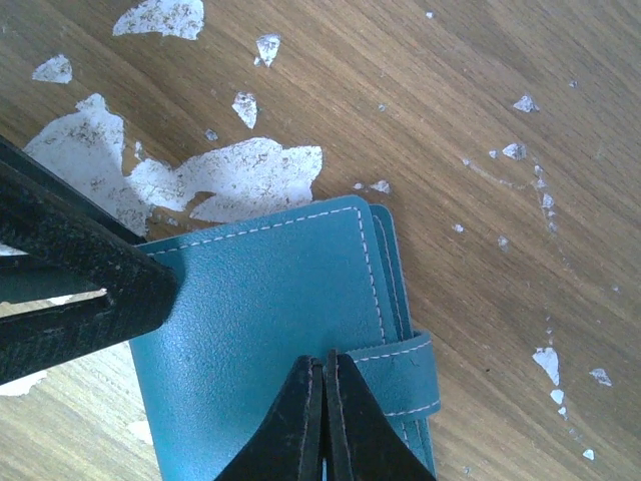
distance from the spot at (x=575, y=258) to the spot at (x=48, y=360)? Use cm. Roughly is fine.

15 centimetres

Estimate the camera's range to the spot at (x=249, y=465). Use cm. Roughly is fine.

5 centimetres

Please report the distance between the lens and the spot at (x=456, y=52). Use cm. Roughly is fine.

12 centimetres

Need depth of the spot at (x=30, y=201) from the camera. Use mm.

66 millimetres

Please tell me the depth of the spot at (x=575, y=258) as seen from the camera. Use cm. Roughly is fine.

13 centimetres

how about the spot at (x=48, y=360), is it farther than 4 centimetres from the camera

yep

